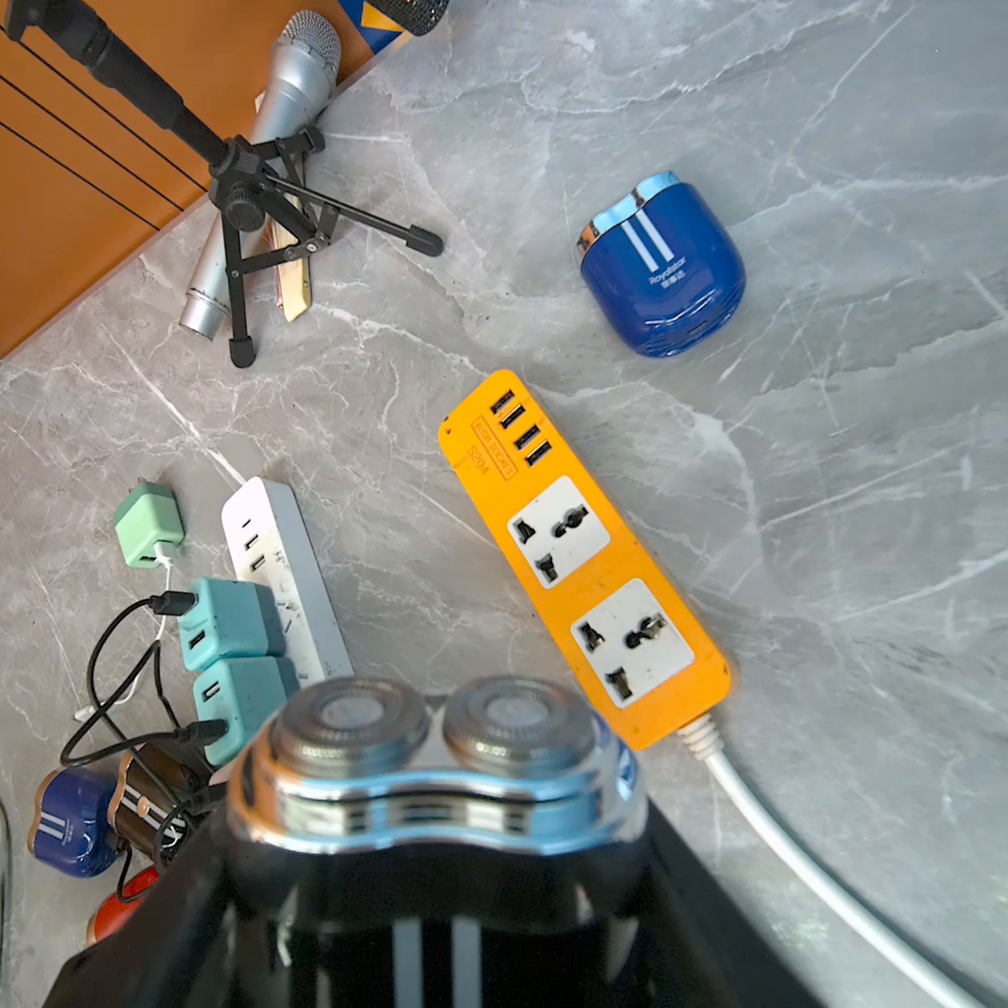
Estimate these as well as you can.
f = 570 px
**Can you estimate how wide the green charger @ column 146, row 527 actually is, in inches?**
1.9

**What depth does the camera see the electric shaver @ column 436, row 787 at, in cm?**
6.4

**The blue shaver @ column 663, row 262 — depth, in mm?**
236

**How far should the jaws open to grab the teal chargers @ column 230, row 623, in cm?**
4.9

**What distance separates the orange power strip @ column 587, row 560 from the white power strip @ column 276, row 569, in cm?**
18.0

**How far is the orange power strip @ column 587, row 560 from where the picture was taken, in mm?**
227

